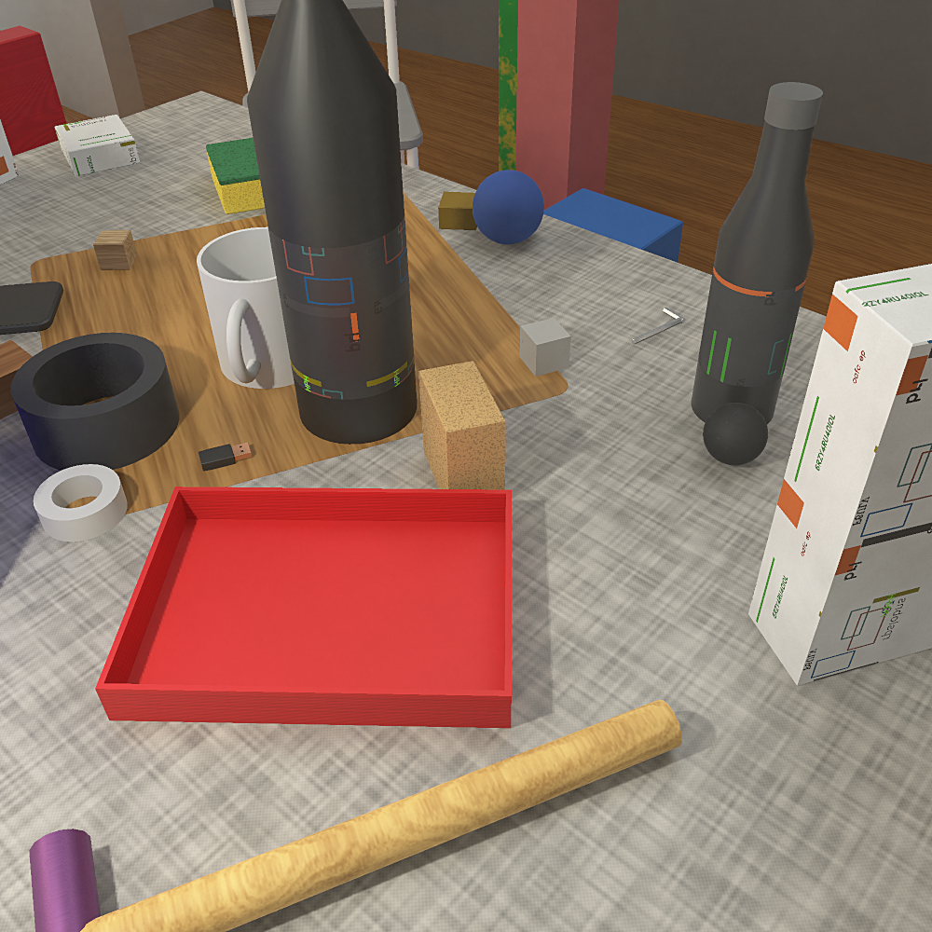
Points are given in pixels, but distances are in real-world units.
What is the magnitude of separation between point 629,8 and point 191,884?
372.5cm

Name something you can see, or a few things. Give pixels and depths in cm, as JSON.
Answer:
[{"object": "cube", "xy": [115, 250], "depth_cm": 87.0}, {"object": "block", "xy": [457, 211], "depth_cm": 91.9}]

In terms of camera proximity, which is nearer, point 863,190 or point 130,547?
point 130,547

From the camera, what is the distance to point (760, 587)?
53.8 centimetres

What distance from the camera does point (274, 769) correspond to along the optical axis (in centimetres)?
49.0

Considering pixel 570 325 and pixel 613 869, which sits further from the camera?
pixel 570 325

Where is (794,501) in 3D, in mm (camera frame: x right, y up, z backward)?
(166, -18, -485)

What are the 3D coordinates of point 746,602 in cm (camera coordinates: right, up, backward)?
(16.6, -8.1, -56.8)

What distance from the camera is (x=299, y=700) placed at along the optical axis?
0.496 m

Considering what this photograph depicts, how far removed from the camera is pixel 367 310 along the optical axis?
0.619m

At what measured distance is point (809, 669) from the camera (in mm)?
514

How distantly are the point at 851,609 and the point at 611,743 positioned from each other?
0.462ft

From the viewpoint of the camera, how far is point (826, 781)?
47.8 centimetres

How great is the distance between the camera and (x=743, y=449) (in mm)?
635

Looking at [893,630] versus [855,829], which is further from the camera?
[893,630]

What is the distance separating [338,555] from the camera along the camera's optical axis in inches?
23.60

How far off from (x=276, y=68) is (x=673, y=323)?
0.392 metres

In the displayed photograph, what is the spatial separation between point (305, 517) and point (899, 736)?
368 millimetres
